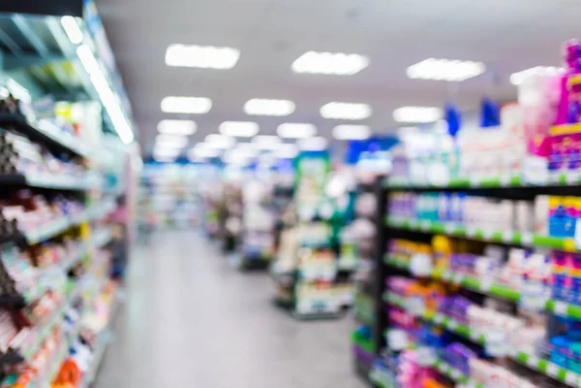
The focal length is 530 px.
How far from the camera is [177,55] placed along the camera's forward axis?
7.50m

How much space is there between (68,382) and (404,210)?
2.82 meters

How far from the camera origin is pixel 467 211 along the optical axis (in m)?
3.44

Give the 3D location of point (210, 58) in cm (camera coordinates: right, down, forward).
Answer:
(-116, -196, 764)

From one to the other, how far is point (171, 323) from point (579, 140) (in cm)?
555

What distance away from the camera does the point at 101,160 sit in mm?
6332

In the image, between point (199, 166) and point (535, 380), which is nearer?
point (535, 380)

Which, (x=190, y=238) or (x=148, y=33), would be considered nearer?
(x=148, y=33)

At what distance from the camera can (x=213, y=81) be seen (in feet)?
30.6

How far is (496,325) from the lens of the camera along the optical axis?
3.07 m

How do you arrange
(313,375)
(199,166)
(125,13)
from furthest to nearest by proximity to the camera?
(199,166)
(125,13)
(313,375)

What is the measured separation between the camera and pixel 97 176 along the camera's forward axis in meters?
6.08

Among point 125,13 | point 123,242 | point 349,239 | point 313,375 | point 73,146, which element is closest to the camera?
point 73,146

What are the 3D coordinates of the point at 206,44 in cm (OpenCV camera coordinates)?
(-109, -194, 682)

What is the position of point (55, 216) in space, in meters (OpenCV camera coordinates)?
(-1.66, 0.16, 3.72)

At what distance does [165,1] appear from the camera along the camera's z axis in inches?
210

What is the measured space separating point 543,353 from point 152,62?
6.81 metres

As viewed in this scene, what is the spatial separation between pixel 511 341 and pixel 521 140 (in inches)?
44.5

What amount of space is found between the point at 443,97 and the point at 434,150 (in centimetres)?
734

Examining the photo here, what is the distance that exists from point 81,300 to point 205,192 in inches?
695

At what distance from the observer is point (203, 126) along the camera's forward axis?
15398 millimetres

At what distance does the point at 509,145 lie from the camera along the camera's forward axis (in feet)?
10.0
